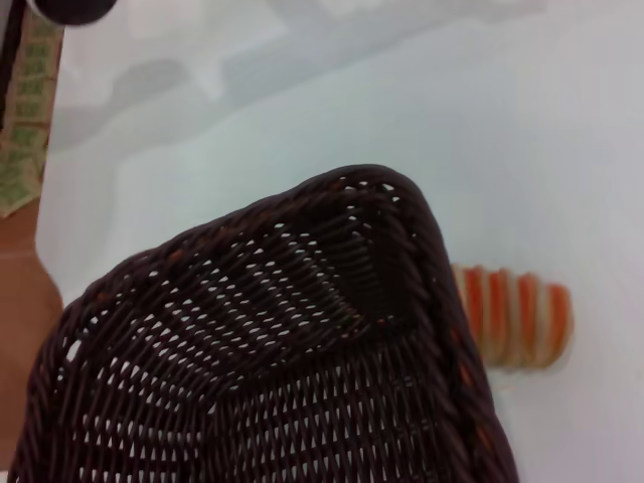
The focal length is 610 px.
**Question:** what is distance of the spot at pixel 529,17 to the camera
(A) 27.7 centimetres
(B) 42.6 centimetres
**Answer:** (B)

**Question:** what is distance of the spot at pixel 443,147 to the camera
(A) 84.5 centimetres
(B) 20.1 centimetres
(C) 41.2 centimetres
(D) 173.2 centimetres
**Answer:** (C)

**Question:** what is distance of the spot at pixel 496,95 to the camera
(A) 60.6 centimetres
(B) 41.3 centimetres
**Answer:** (B)

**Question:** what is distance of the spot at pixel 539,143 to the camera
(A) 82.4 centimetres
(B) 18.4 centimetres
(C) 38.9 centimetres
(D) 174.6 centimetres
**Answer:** (C)

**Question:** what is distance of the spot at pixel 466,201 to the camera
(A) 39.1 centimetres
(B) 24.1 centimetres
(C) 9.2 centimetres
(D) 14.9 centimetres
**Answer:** (A)

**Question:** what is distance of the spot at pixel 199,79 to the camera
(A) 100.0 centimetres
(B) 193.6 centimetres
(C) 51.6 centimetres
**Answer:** (C)

